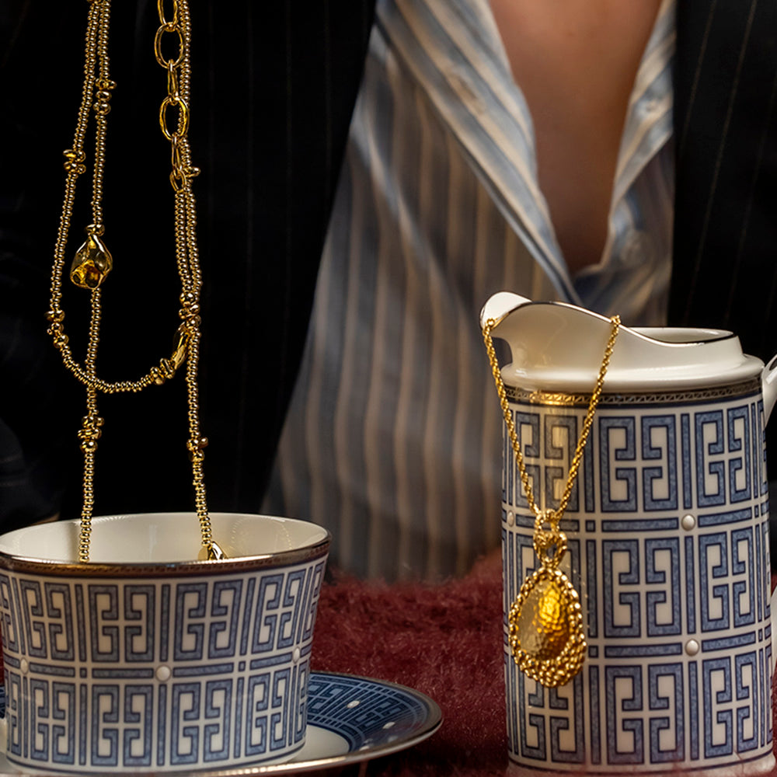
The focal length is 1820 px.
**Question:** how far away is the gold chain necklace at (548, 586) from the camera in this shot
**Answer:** 17.7 in

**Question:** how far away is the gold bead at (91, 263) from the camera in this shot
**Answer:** 20.2 in

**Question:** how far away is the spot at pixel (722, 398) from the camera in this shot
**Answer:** 17.8 in

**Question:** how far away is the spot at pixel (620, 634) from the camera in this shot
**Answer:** 17.6 in

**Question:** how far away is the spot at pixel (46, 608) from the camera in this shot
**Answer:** 17.5 in

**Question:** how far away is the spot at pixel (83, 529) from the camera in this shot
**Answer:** 19.4 in

